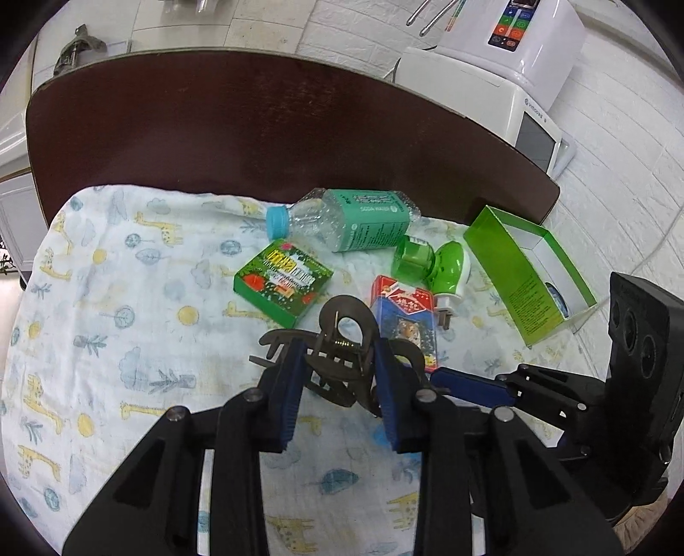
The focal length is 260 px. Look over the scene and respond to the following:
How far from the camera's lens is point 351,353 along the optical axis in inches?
4.86

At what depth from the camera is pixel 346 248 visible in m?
0.245

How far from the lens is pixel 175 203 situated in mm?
200

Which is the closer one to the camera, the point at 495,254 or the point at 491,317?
the point at 491,317

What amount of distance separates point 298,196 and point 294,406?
0.732 ft

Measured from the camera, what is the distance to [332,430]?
0.151 meters

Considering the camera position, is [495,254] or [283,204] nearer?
[283,204]

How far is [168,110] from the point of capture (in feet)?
0.489

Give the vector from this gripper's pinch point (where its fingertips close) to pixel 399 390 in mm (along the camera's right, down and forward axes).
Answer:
(20, 3, -47)

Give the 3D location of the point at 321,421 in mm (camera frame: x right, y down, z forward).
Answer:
(-14, 92, 153)

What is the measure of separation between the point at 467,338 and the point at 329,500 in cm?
20.2

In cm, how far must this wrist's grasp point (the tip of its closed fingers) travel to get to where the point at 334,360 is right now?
0.8

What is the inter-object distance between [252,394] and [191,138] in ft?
0.713

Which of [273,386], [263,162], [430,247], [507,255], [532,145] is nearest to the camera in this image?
[273,386]

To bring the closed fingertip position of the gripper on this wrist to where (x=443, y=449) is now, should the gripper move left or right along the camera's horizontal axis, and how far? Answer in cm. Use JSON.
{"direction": "right", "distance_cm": 2.7}

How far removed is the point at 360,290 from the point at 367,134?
15.3 centimetres

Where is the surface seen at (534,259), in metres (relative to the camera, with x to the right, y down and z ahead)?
(0.420, -0.045, 0.463)

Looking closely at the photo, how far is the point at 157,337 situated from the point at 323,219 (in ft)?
0.538

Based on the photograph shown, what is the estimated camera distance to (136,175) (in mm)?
178

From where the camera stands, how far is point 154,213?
199mm

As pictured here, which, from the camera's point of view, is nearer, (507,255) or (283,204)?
(283,204)

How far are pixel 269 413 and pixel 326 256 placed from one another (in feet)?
0.630

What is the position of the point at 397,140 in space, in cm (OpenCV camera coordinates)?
(5.6, -14.4, 24.0)

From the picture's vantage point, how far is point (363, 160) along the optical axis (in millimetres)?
250

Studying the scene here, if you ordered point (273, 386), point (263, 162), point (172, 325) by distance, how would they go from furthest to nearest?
point (263, 162), point (172, 325), point (273, 386)

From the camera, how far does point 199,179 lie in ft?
0.690

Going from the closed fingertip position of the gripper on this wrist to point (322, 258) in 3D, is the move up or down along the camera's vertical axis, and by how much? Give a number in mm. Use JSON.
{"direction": "up", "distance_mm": 56}
